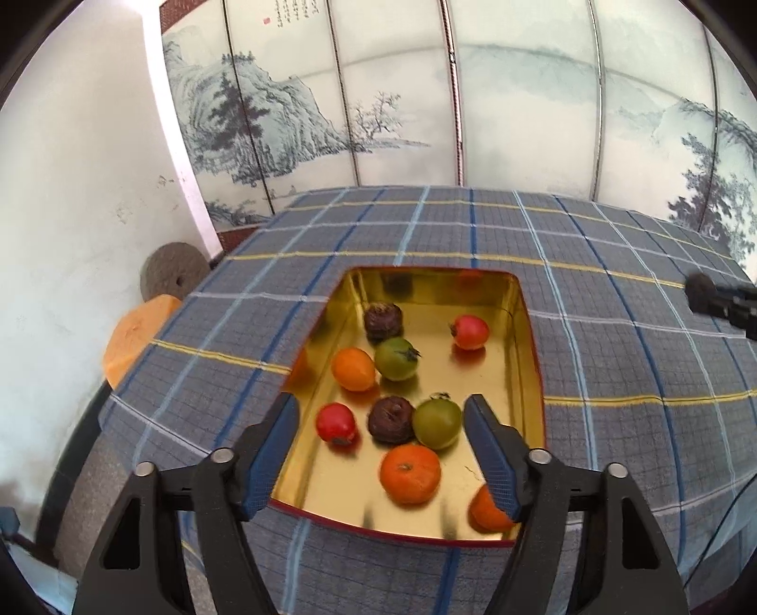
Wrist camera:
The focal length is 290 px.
If I drew a straight line from the dark fruit at column 390, row 419 to the green tomato at column 395, row 359, how long would it be?
0.049 meters

In this picture, how far from the camera is the round orange fruit at column 411, row 468?
0.158 meters

What's the z-distance of the green tomato at column 395, row 359 from the camera?
0.226 meters

need width of the green tomato at column 395, row 359
0.033 meters

Range to the dark fruit at column 390, row 419?
0.198 meters

